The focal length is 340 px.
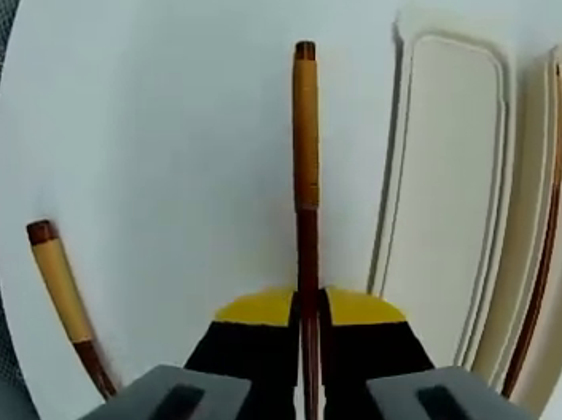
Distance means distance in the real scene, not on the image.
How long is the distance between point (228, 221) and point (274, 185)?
0.074 ft

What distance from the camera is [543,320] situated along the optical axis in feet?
0.426

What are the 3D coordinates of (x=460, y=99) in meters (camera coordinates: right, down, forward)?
(0.077, -0.045, 0.124)

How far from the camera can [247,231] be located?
12.8cm

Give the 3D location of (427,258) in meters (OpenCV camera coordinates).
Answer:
(0.060, 0.022, 0.130)

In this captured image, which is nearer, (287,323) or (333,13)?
(287,323)

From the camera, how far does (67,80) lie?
0.121 metres

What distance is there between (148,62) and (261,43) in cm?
4.8

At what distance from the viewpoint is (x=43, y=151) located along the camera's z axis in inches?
4.88

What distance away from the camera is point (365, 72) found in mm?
123

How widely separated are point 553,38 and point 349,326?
0.180m

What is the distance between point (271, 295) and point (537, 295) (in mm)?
130

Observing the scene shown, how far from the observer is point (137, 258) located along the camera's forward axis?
129 mm

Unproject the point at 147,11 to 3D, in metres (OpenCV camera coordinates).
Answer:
(-0.060, -0.082, 0.119)

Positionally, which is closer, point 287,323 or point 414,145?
point 287,323

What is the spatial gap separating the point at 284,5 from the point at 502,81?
10.6cm

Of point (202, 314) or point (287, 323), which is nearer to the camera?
point (287, 323)

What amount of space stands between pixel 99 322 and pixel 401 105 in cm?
16.2

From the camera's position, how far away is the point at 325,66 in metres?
0.122

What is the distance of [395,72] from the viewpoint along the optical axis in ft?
0.403

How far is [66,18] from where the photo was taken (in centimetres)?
11.8
